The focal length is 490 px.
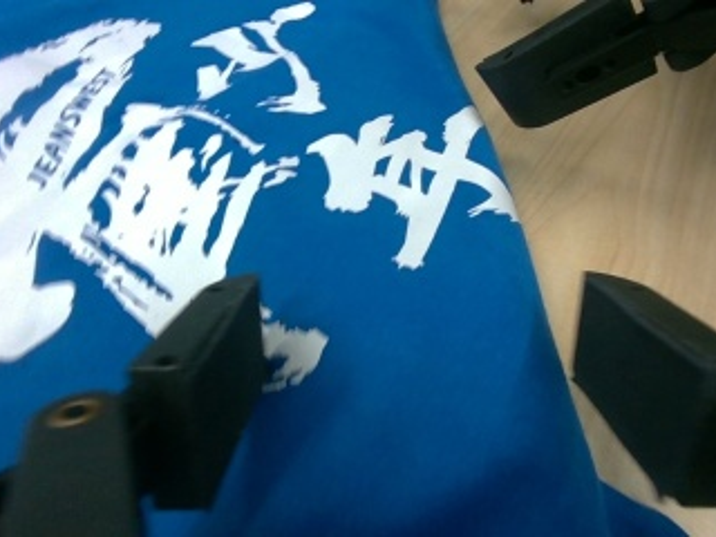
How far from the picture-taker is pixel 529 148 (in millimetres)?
157

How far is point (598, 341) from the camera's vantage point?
0.09 metres

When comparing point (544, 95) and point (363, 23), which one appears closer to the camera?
point (544, 95)

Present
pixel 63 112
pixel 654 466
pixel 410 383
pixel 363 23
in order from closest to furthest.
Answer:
pixel 654 466 → pixel 410 383 → pixel 63 112 → pixel 363 23

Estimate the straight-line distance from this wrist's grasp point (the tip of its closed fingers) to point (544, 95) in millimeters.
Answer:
64

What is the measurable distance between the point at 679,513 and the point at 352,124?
5.07 inches

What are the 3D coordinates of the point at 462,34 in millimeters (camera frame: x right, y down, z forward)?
(43, -96, 196)

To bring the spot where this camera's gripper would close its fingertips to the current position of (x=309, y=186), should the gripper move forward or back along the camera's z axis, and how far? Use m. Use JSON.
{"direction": "forward", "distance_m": 0.027}

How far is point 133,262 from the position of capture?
0.13m

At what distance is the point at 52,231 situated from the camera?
13.6cm

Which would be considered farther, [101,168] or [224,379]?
[101,168]

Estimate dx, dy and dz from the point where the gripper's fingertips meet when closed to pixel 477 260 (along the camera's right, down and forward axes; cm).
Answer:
(1.5, -1.0, 1.0)

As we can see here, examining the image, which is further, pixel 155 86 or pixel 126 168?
pixel 155 86

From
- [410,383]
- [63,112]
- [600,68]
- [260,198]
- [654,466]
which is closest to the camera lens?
[654,466]

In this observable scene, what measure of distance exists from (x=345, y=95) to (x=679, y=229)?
0.11 meters

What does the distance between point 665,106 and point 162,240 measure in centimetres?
17.5

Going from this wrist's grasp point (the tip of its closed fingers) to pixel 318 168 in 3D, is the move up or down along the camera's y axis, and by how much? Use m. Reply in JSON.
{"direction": "up", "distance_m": 0.037}

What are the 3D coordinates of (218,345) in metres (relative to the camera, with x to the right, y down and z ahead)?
(-0.020, 0.011, 0.072)

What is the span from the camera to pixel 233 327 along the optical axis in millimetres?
78

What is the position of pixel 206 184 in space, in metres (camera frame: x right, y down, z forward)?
(-0.044, -0.024, 0.143)

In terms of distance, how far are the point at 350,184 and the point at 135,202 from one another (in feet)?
0.20

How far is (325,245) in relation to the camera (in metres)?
0.13

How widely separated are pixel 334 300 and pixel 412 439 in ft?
0.13

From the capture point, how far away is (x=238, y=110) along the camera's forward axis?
0.16 meters

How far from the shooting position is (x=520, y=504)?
8.0 centimetres

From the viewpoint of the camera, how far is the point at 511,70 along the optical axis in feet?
0.41

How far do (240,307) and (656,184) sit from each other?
0.443 ft
